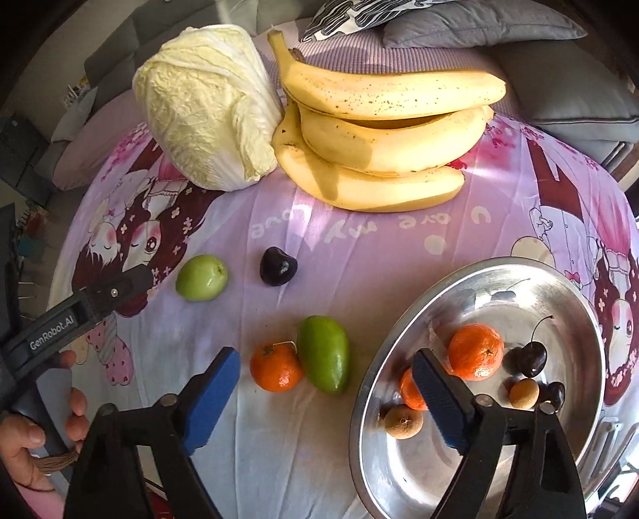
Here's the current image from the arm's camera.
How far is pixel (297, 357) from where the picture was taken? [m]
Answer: 0.162 m
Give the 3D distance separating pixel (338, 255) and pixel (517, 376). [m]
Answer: 0.185 m
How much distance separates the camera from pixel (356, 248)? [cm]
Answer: 19.5 cm
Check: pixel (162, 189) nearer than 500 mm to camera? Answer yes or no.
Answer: Yes
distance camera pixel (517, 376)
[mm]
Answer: 143 mm
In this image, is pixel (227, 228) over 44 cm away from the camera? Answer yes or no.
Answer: No
